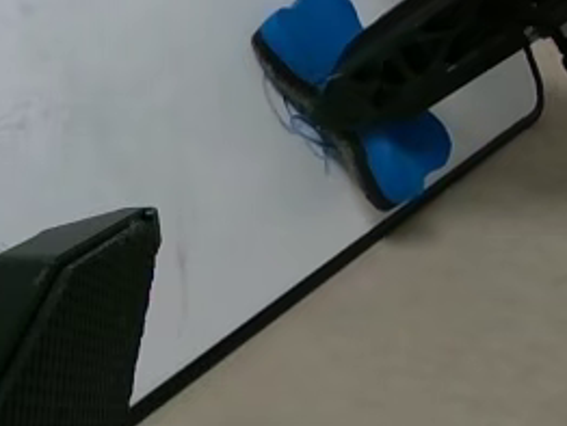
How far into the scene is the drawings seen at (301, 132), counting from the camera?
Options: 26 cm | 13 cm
26 cm
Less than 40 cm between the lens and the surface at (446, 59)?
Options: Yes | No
Yes
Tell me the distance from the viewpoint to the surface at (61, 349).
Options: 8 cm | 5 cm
8 cm
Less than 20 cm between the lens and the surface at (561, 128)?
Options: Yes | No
No
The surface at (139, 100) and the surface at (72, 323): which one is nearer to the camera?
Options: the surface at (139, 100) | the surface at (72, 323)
the surface at (72, 323)
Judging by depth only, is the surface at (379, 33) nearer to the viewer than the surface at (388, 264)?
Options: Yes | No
Yes
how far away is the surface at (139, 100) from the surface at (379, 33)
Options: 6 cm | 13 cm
6 cm
